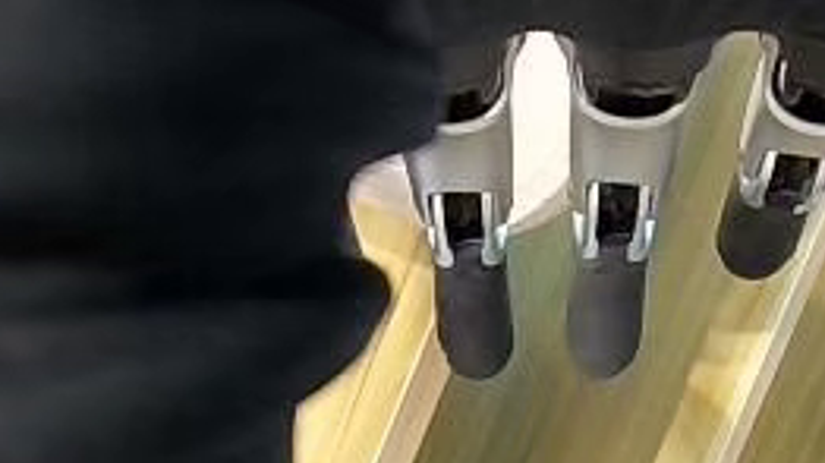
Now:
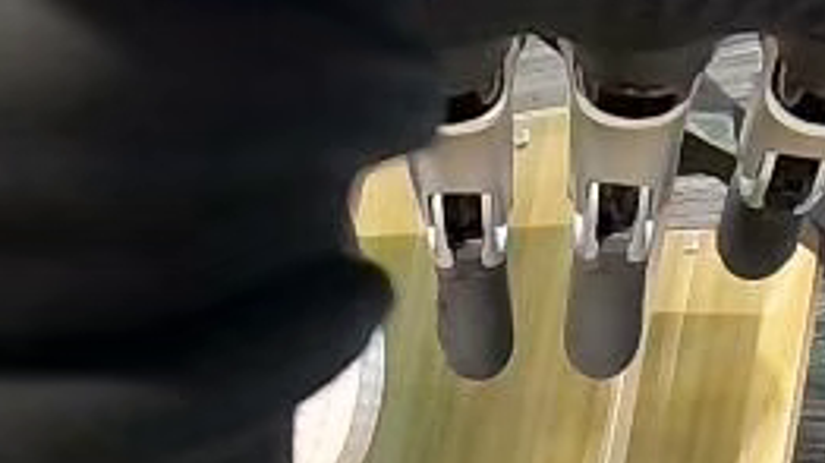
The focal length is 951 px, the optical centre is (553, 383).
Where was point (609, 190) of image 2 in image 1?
on the gripper
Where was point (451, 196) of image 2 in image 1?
on the gripper
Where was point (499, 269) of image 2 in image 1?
on the gripper
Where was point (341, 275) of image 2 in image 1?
on the gripper
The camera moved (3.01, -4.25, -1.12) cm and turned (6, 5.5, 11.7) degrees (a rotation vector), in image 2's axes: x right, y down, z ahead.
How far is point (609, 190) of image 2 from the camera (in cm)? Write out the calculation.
Match in image 1: it moves with the camera, so can't triangulate
Estimated depth: about 12.9 cm
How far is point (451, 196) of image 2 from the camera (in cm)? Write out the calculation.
Match in image 1: it moves with the camera, so can't triangulate
Estimated depth: about 13.1 cm
